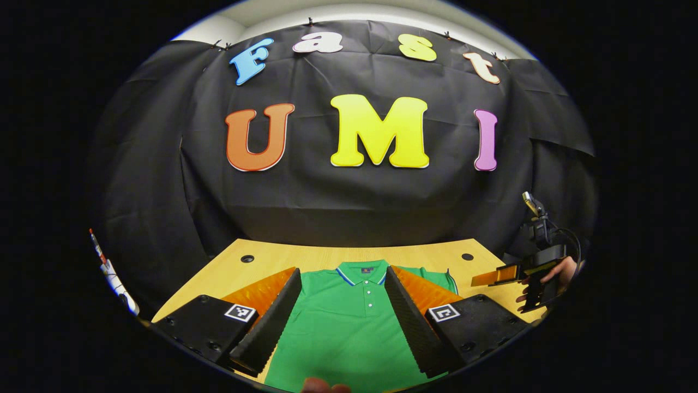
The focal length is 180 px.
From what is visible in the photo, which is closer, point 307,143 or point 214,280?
point 214,280

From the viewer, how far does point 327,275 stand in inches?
17.87

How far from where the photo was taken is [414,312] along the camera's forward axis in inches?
2.87

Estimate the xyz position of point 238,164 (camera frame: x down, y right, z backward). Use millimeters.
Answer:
(-155, -420, -567)

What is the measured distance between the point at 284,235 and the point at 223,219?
0.305m

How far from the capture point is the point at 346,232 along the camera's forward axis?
628 mm

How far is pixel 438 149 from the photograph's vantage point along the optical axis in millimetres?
531

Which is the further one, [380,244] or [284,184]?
[380,244]

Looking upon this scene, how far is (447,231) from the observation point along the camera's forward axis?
24.62 inches

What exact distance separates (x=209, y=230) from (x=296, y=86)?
0.797 meters

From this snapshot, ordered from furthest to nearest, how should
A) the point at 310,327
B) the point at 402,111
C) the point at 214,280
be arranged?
1. the point at 402,111
2. the point at 214,280
3. the point at 310,327

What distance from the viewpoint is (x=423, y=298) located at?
0.087 meters

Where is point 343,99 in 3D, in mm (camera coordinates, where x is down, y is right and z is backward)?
(-393, -12, -507)

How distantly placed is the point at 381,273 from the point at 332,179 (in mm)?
370

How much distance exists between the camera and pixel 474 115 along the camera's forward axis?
476 millimetres

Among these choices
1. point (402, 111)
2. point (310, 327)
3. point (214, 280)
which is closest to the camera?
point (310, 327)

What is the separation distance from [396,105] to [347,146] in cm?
24.2

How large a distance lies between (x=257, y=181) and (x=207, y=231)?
41.1cm

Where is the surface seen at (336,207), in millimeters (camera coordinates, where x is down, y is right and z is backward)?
(28, -37, -595)

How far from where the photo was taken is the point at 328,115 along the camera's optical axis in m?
0.528

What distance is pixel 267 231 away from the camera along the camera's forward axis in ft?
2.086

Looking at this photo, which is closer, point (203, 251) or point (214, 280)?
point (214, 280)

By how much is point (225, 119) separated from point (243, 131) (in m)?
0.137
